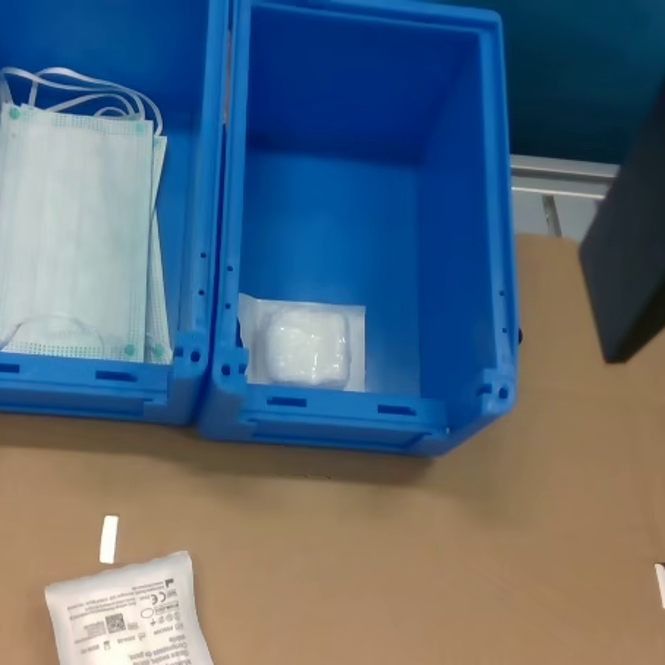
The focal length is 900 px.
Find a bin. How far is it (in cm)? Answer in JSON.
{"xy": [369, 161], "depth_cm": 61.1}
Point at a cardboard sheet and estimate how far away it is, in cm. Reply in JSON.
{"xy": [482, 574], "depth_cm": 50.8}
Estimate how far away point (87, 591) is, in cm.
44.3
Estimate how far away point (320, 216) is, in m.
0.594
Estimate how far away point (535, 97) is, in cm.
74.9
